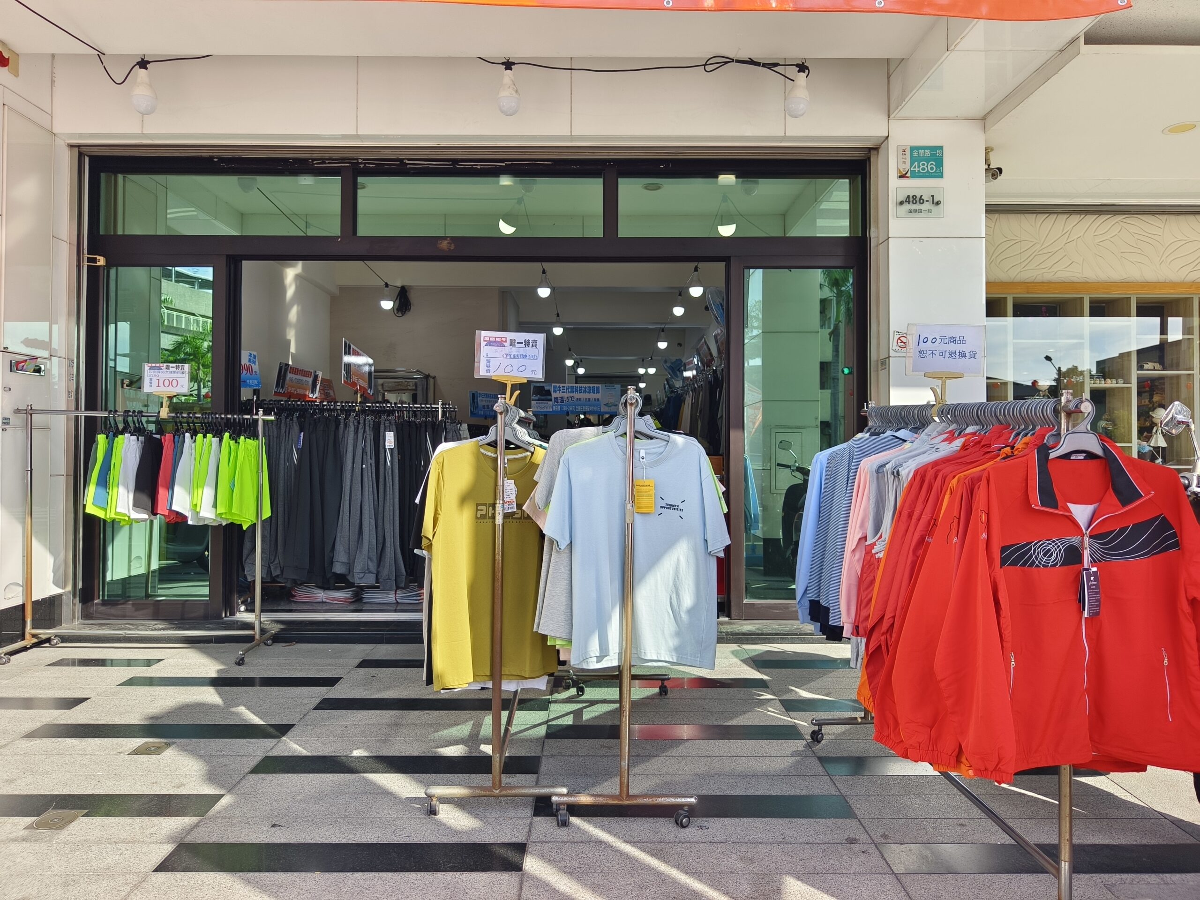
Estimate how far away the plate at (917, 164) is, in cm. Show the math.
Edge pixels: (897, 162), (943, 162)
Actual size ≈ 25.7 cm
Apparent size = 943 − 897 = 46 px
Focal length ≈ 800 px
Distance = focal length × actual size ÷ apparent size = 800 × 25.7 ÷ 46 = 447.0 cm
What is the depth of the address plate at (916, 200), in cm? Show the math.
Edge pixels: (895, 202), (943, 202)
Actual size ≈ 26.7 cm
Apparent size = 943 − 895 = 48 px
Distance = focal length × actual size ÷ apparent size = 800 × 26.7 ÷ 48 = 445.0 cm
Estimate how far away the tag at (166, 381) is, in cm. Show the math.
Edge pixels: (142, 379), (190, 379)
Actual size ≈ 24.1 cm
Apparent size = 190 − 142 = 48 px
Distance = focal length × actual size ÷ apparent size = 800 × 24.1 ÷ 48 = 401.7 cm
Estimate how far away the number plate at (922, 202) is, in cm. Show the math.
Edge pixels: (895, 202), (943, 202)
Actual size ≈ 26.7 cm
Apparent size = 943 − 895 = 48 px
Distance = focal length × actual size ÷ apparent size = 800 × 26.7 ÷ 48 = 445.0 cm
